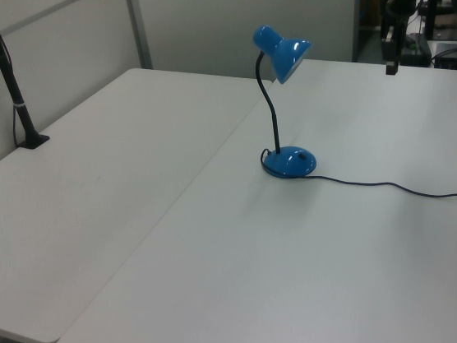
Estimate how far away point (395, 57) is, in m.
1.041
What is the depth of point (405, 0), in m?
0.974
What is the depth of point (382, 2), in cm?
99.5
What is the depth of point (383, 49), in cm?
102.3
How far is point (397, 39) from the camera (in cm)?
103.3
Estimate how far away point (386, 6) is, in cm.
99.0
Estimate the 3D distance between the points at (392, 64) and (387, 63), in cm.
1.1
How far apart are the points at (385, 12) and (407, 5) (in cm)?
4.2
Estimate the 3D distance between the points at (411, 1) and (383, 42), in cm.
9.1
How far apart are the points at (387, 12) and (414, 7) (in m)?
0.056
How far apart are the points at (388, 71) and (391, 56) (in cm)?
4.3
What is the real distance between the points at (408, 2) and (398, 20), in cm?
3.8
